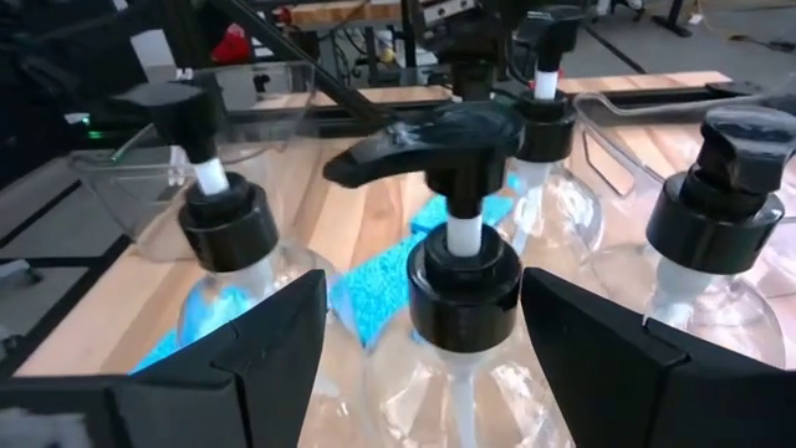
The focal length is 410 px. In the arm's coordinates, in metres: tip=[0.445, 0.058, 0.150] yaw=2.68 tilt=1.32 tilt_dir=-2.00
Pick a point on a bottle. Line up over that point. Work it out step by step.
Bottle: at (457, 386)
Spot straight below the gripper: (436, 294)
Gap right in the picture: about 0.004 m
Gap up in the picture: about -0.014 m
Picture right, in the arm's axes = (cos(yaw), sin(yaw)) = (cos(2.68), sin(2.68)) = (-0.895, 0.445)
Picture up, in the arm's axes = (-sin(yaw), cos(yaw)) = (-0.445, -0.895)
Move = gap right * picture right + gap up * picture up = 0.004 * (-0.895, 0.445) + (-0.014) * (-0.445, -0.895) = (0.003, 0.014) m
New position = tip + move = (0.445, 0.058) + (0.003, 0.014) = (0.448, 0.072) m
Length of the move = sqrt(0.003^2 + 0.014^2) = 0.014 m
Lined up already (within 0.02 m)? 0.014 < 0.02, so yes
